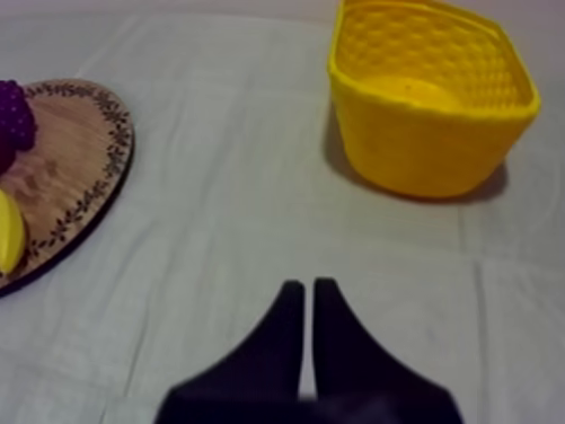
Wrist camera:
**Question:** How much farther from the viewer is the surface at <519, 34> than the surface at <518, 224>? [inches]
**Answer:** 7.3 inches

**Question:** Find the depth of the surface at <380, 156>. [inches]
**Answer:** 13.4 inches

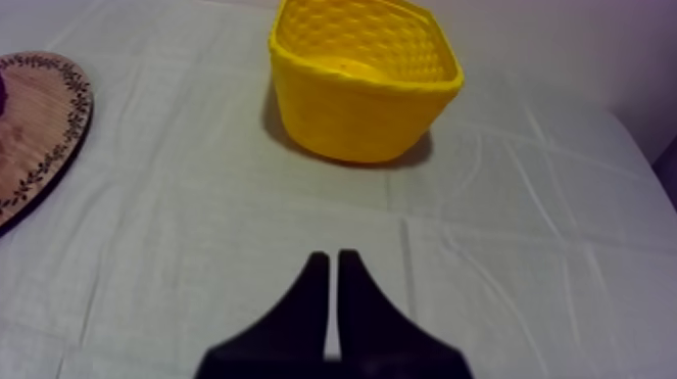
**Question:** How much farther from the viewer is the surface at <645, 335> than the surface at <73, 293>? [inches]
**Answer:** 3.4 inches

**Question:** Find the depth of the surface at <408, 73>. [inches]
**Answer:** 17.9 inches

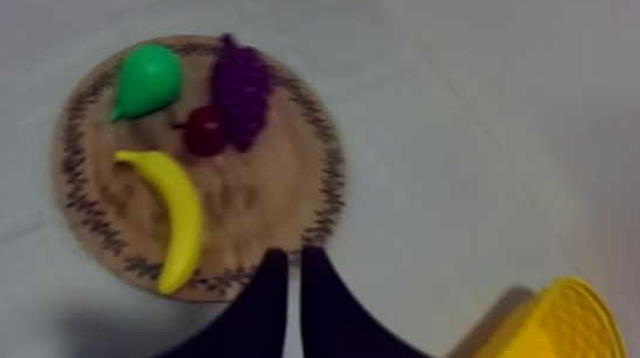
**Question:** How much farther from the viewer is the surface at <624, 264> than the surface at <453, 329>? [inches]
**Answer:** 3.2 inches

**Question:** Find the depth of the surface at <562, 78>. [inches]
**Answer:** 21.2 inches

